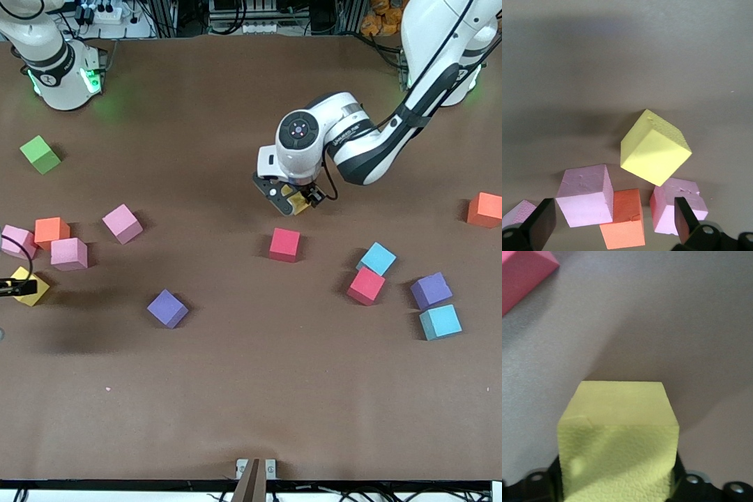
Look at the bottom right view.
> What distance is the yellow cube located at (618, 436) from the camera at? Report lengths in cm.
11.7 cm
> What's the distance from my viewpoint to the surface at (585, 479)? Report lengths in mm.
124 mm
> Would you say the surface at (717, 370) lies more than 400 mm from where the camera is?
no
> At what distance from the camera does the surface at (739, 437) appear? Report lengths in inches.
7.5 in
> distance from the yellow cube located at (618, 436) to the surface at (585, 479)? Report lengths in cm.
3.2 cm
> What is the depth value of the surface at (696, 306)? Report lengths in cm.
15.6 cm
